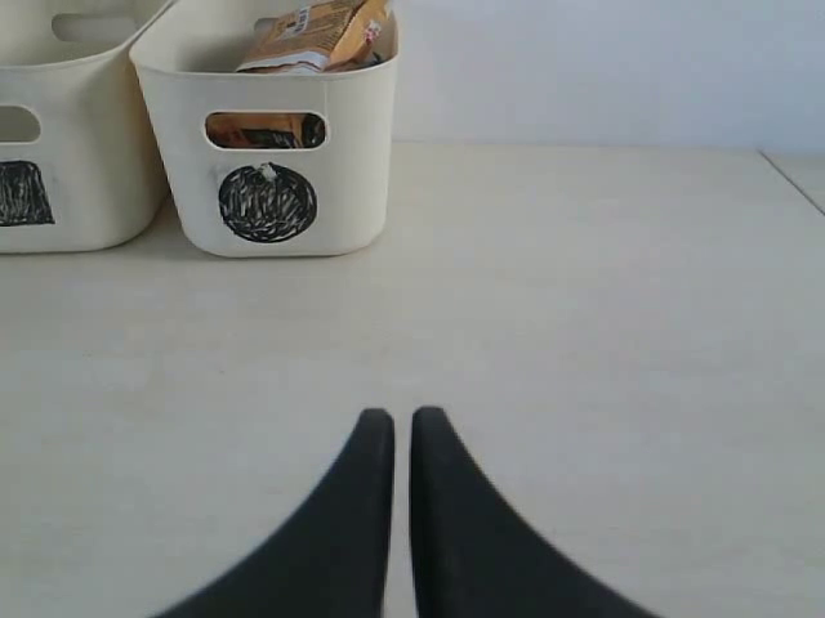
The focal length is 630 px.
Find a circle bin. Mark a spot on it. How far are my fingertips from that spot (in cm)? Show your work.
Where the fingertips would meet: pixel (407, 451), depth ≈ 12.0 cm
Circle bin: pixel (349, 155), depth ≈ 43.1 cm
Forward = object depth − fingertip depth = 43.1 − 12.0 = 31.1 cm
Right of the fingertips ≈ -4.1 cm
Down from the fingertips ≈ -11.9 cm
Straight-line distance = √(forward² + right² + down²) = √(31.1² + (-4.1)² + (-11.9)²) = 33.6 cm
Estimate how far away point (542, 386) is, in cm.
38.0
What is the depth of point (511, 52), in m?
0.615
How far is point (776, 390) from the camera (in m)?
0.383
